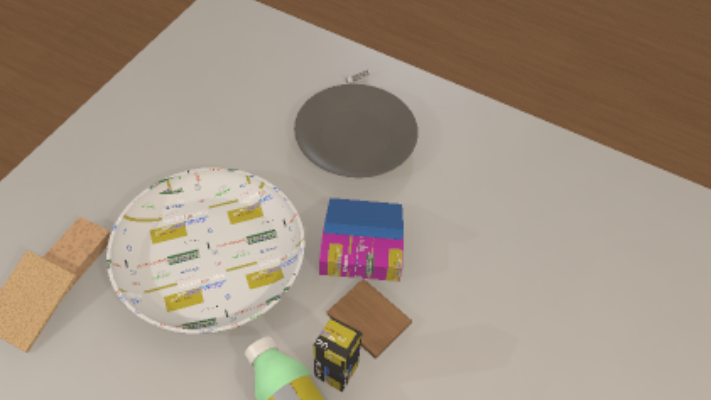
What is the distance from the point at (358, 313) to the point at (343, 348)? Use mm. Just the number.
106
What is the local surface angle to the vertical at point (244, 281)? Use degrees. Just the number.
90
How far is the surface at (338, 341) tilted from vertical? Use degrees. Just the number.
90
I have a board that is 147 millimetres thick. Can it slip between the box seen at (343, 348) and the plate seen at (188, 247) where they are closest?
nope
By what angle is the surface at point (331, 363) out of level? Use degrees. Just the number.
89
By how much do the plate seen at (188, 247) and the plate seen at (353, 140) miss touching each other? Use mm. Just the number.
60
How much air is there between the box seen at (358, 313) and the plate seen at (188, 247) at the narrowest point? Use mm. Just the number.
45
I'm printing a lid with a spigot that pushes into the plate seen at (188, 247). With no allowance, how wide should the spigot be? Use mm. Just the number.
199
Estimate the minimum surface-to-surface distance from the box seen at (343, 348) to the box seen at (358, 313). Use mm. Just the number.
18
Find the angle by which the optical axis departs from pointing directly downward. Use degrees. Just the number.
36
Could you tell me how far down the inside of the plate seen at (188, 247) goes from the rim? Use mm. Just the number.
23
